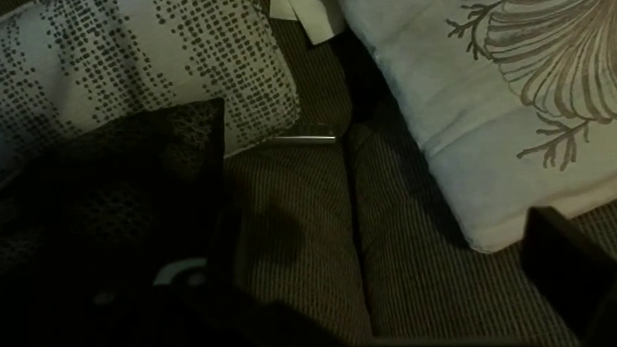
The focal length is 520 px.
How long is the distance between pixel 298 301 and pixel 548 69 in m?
0.325

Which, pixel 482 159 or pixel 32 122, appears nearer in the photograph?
pixel 482 159

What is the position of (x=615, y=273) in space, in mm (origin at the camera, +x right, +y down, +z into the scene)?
(73, 24, 127)

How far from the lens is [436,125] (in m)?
0.532

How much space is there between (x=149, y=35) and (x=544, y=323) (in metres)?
0.468

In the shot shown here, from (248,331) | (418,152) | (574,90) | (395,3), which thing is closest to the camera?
(248,331)

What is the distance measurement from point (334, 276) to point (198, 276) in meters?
0.468

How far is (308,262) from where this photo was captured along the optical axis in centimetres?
56.3

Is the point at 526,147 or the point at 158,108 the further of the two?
the point at 158,108

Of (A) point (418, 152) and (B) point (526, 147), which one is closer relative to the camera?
(B) point (526, 147)

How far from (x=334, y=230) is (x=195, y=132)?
0.208 metres

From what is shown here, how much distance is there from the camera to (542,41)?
1.608 feet

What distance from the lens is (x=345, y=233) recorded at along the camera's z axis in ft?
2.141

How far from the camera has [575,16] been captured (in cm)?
48.3

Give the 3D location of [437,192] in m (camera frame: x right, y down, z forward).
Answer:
(0.140, 0.021, 0.573)

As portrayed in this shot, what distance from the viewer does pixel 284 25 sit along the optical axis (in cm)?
66.8

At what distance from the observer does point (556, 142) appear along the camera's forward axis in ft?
1.554

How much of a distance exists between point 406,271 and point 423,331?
0.068 metres

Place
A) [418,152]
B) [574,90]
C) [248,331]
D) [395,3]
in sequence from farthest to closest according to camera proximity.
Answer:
[418,152]
[395,3]
[574,90]
[248,331]

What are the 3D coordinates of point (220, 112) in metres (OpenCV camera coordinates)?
(-0.098, -0.068, 0.573)

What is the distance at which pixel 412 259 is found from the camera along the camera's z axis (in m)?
0.552

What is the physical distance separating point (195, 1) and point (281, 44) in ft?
0.575

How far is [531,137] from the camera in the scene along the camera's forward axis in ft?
1.578
